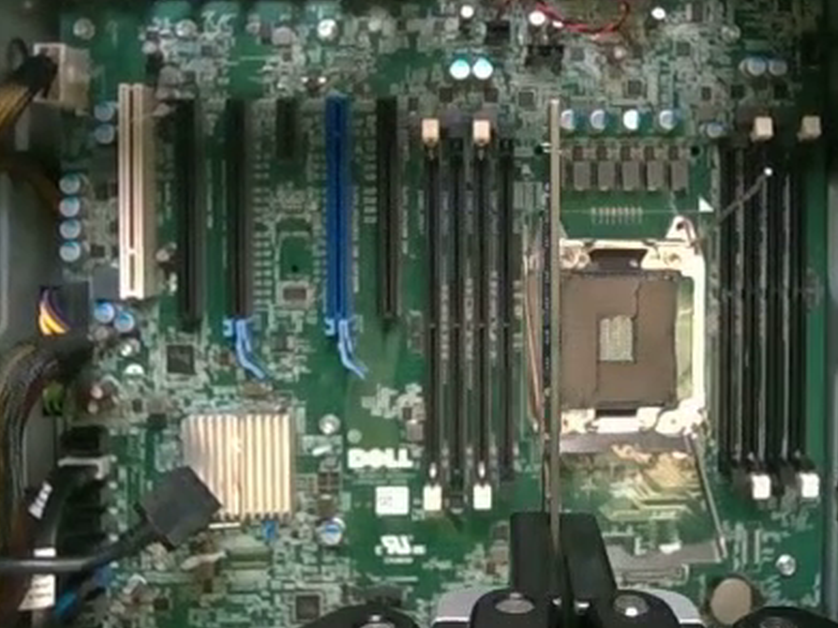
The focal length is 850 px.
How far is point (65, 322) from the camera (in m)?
0.320
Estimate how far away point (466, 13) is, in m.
0.347
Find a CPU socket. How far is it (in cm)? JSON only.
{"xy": [633, 296], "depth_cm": 36.3}
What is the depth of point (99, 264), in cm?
35.3
